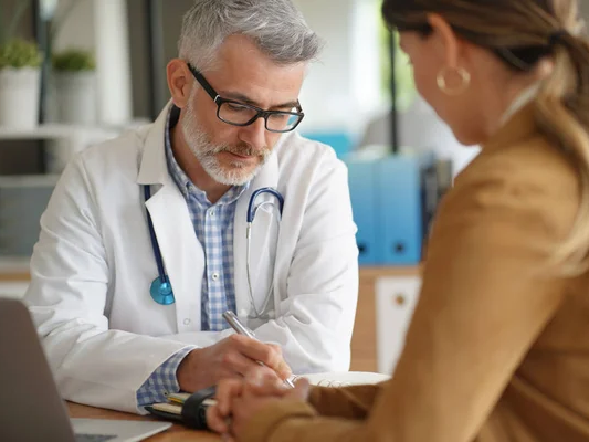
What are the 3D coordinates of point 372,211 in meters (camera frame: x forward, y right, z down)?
(3.22, 0.28, -0.03)

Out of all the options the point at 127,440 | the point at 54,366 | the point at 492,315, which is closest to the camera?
the point at 492,315

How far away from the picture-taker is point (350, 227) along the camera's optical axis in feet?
6.46

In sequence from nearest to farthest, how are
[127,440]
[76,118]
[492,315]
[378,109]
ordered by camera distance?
1. [492,315]
2. [127,440]
3. [76,118]
4. [378,109]

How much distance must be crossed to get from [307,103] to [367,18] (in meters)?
0.82

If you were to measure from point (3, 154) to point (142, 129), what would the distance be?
1.92 meters

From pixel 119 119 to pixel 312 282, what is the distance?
2.50 metres

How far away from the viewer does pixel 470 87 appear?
37.8 inches

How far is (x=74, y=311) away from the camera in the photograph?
1734mm

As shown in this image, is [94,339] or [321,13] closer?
[94,339]

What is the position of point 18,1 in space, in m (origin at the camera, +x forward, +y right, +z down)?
(3.74, -1.13, -0.90)

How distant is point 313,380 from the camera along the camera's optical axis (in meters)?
1.50

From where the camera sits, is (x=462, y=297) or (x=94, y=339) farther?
(x=94, y=339)

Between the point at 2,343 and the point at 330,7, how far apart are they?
5552 millimetres

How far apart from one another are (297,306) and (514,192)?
983 mm

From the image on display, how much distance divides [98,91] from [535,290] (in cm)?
334

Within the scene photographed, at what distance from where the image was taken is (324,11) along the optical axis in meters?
6.34

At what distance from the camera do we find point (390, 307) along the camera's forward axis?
10.6 feet

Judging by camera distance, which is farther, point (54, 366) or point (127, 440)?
point (54, 366)

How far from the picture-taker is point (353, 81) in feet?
21.2

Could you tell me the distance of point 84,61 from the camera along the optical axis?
138 inches

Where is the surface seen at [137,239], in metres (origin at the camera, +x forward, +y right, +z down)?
(1.85, -0.32, 0.04)

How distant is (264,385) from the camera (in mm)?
1131
